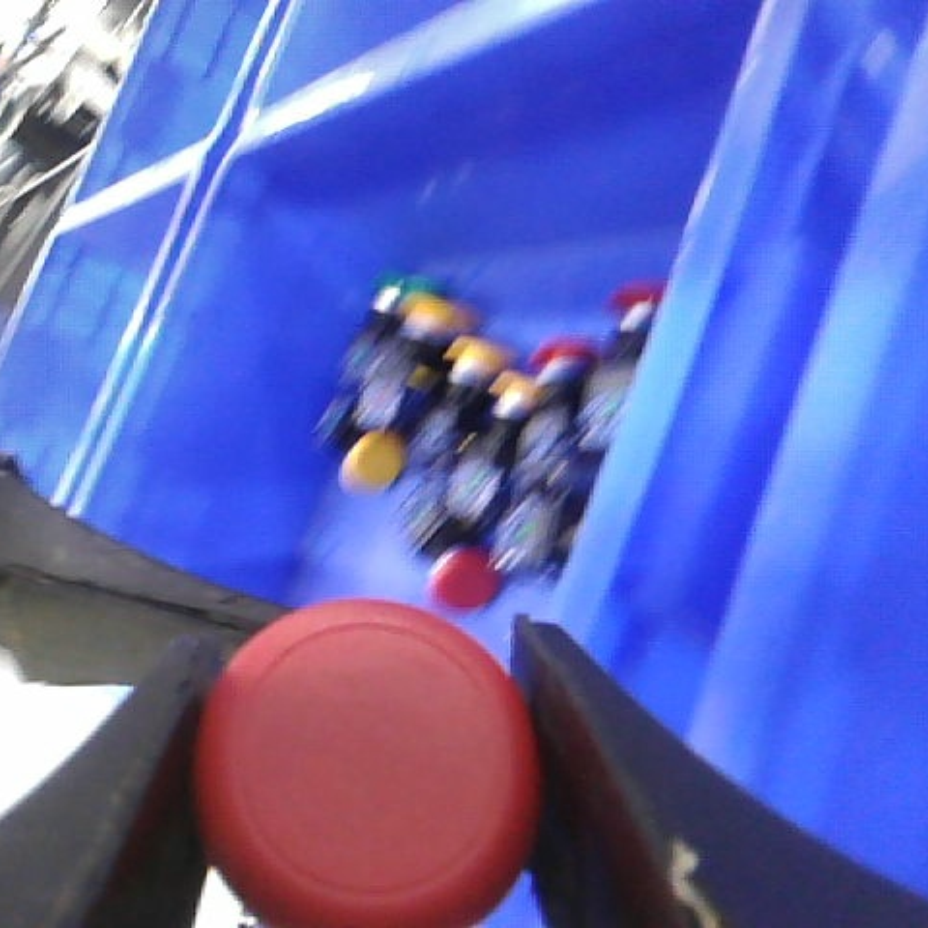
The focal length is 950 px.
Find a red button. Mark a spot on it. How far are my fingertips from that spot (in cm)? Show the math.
Where the fingertips would meet: pixel (372, 703), depth ~ 11.7 cm
Red button: pixel (368, 754), depth ~ 9.9 cm
Ahead = object depth - fingertip depth = 9.9 - 11.7 = -1.8 cm
Right of the fingertips ~ -0.1 cm
Down from the fingertips ~ 0.0 cm
Distance = sqrt(ahead**2 + right**2 + down**2) = sqrt((-1.8)**2 + (-0.1)**2 + 0.0**2) = 1.8 cm
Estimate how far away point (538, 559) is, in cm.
45.3
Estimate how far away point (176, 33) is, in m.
1.020
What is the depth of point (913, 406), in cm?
21.0
